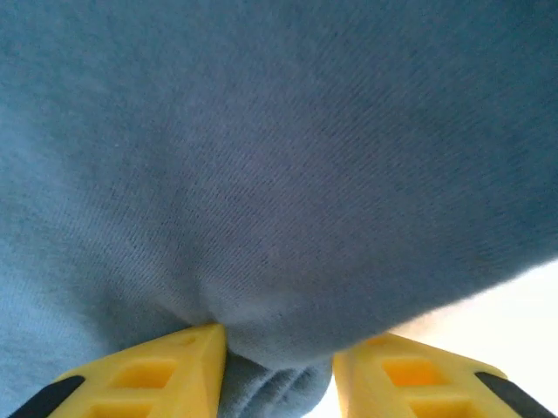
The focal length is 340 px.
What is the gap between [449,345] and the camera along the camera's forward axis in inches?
3.64

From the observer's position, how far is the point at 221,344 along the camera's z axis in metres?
0.09

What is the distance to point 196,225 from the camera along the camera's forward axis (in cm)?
7.6

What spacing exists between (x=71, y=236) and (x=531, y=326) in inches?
4.56

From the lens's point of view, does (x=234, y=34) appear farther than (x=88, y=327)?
No

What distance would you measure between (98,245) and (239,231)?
0.111 ft

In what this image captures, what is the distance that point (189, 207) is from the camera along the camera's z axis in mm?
75

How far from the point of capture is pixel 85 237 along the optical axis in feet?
0.26

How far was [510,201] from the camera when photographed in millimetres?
65

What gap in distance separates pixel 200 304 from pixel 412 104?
6.5 cm

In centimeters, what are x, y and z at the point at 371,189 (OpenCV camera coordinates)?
(1.9, -0.4, 6.8)

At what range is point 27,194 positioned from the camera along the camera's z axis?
0.08m

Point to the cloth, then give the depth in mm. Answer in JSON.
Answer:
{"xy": [279, 174], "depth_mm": 70}

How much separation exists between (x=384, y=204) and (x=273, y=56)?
0.118 ft

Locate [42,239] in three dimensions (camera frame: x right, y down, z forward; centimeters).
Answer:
(-5.6, 0.7, 8.1)

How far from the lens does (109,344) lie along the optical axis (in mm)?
92

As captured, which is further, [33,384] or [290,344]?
[33,384]
